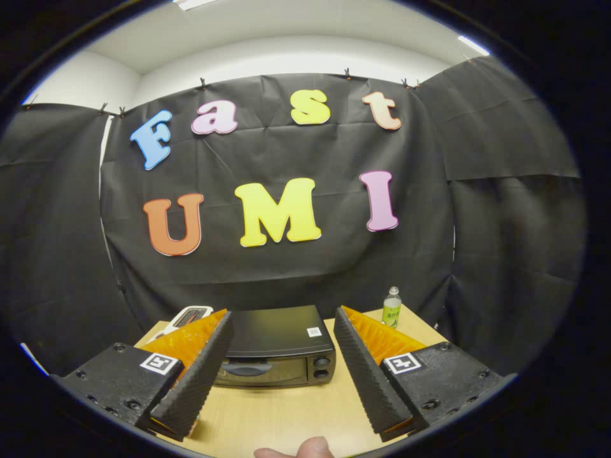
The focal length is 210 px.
What is the distance between the camera and the toaster oven at (279, 346), in mm?
391 millimetres.
What is the distance between the camera and the spot at pixel (344, 374), in mm?
439 millimetres.
What is the distance between the camera and the spot at pixel (258, 217), in mm?
878 millimetres.
What is the distance between the camera and the spot at pixel (358, 115), in mm?
890 millimetres.
What is the distance between the camera and the spot at pixel (244, 247), in mm?
862 millimetres.
What is the distance between the camera and the spot at pixel (130, 289), in mm?
756 millimetres.
400 millimetres — is the spot at pixel (179, 168) closer than that to the camera? Reply YES or NO.
NO.
For this image, determine the depth of the spot at pixel (178, 148). I need it in mm.
811 millimetres.
